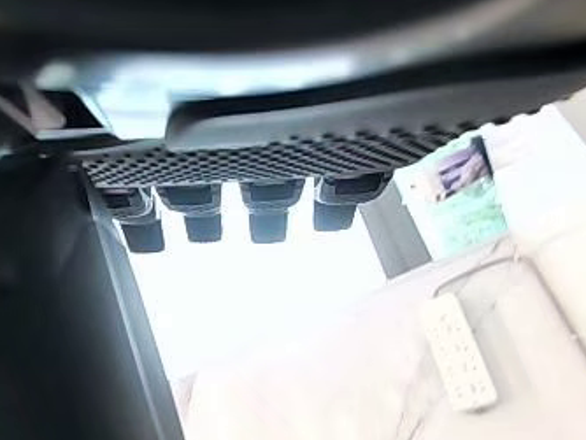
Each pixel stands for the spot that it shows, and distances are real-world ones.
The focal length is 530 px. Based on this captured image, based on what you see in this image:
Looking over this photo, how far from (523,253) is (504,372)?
0.23 m

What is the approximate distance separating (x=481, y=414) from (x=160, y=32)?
952mm

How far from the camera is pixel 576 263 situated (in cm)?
64.5

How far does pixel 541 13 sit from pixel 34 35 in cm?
4.5

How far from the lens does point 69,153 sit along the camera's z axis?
0.06 m

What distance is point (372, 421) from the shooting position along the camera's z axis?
95.5 cm

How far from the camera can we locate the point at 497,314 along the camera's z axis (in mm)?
968

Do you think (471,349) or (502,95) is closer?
(502,95)

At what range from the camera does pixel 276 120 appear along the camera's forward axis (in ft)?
0.20

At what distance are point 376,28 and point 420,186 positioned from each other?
0.98 meters

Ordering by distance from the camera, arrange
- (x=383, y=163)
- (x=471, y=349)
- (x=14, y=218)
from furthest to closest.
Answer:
(x=471, y=349)
(x=383, y=163)
(x=14, y=218)

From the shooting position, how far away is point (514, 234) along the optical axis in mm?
1027

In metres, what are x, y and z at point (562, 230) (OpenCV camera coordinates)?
(0.302, 0.016, 0.637)

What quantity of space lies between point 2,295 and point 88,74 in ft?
0.07

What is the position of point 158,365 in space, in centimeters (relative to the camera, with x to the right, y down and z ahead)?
(-2.0, 2.1, 7.4)

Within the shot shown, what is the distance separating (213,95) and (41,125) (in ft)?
0.06

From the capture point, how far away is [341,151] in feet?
0.25

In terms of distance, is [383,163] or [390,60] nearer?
[390,60]

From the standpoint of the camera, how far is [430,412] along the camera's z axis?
916mm

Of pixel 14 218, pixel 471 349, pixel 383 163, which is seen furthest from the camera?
pixel 471 349

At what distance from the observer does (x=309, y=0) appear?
0.05 meters

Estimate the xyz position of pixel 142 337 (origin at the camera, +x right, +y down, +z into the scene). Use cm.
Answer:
(-2.0, 1.6, 6.8)
